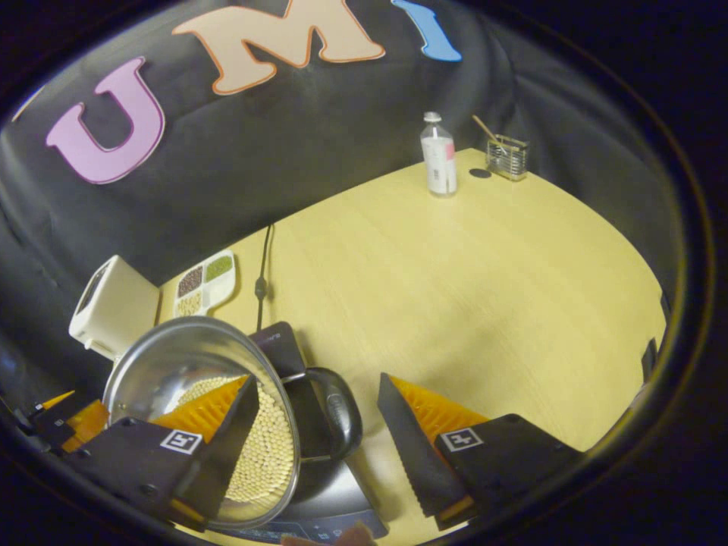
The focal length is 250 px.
Q: how far between pixel column 458, row 305 and the wooden desk seen at column 477, row 280
Answer in m.
A: Straight-line distance, pixel column 458, row 305 to the wooden desk seen at column 477, row 280: 0.056 metres.
Q: how far between pixel column 481, row 221 and pixel column 120, row 276
Answer in m.
A: Straight-line distance, pixel column 481, row 221 to pixel column 120, row 276: 0.687 metres.
Q: how far between pixel column 119, row 221 and pixel column 441, row 430
Answer in m.
A: Straight-line distance, pixel column 119, row 221 to pixel column 441, row 430: 0.617 metres.
Q: how far between pixel column 199, row 365 and pixel column 115, row 324
Answer in m.
A: Straight-line distance, pixel column 199, row 365 to pixel column 115, row 324: 0.207 metres.
Q: Does pixel column 481, row 221 or the wooden desk seen at column 477, row 280 sit farther from the camera?
A: Of pixel column 481, row 221 and the wooden desk seen at column 477, row 280, the one with the larger depth is pixel column 481, row 221.
